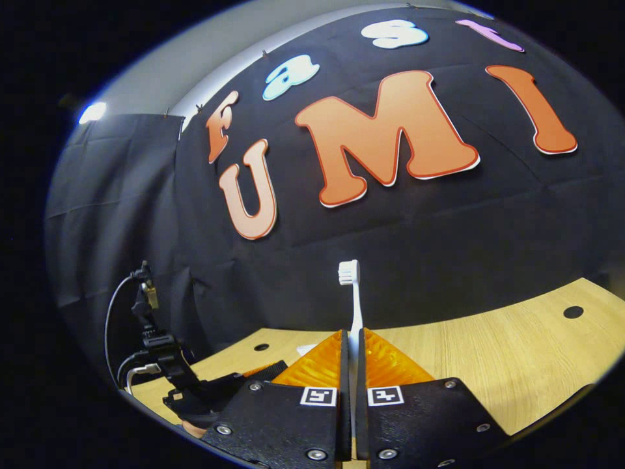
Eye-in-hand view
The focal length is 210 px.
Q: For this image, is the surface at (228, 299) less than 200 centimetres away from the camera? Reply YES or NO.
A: YES
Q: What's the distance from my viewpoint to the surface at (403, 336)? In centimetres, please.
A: 40.2 centimetres
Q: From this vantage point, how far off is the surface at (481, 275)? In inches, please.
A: 12.5 inches
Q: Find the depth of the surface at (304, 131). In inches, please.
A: 17.9 inches
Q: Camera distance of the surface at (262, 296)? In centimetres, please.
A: 68.9 centimetres
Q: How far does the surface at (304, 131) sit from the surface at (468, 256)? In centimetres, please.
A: 48.9 centimetres
